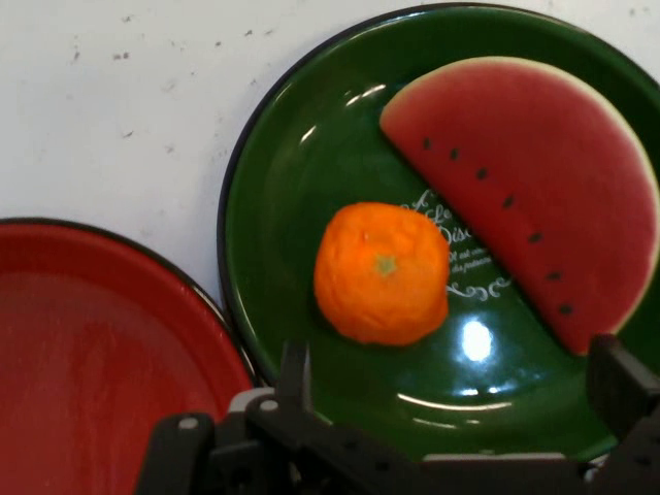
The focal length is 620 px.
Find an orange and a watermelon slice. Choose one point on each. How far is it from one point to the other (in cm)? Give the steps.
Orange: pixel (382, 270), depth ≈ 25.5 cm
Watermelon slice: pixel (526, 150), depth ≈ 27.7 cm
Gap across the image ≈ 8.4 cm
Depth gap = 27.7 - 25.5 = 2.2 cm
Distance = sqrt(gap across the image^2 + depth gap^2) = sqrt(8.4^2 + 2.2^2) = 8.7 cm
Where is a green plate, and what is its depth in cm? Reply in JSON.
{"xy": [487, 386], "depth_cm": 28.4}
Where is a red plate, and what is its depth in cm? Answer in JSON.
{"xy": [116, 344], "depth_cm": 29.2}
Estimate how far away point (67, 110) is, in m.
0.340
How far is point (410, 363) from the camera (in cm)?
28.9
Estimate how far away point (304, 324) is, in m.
0.295
